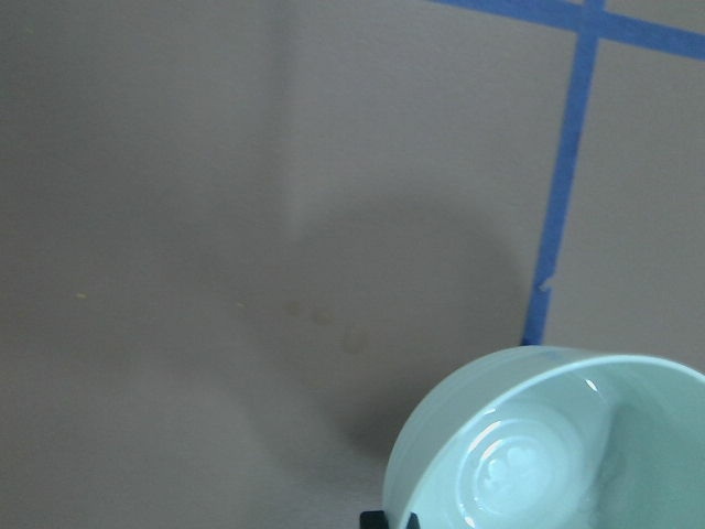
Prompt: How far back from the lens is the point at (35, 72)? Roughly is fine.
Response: Estimated at 16 centimeters.

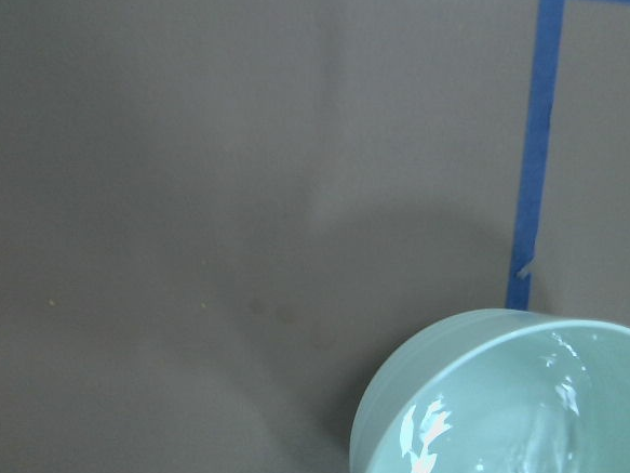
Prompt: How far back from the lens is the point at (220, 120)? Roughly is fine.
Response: Estimated at 17 centimeters.

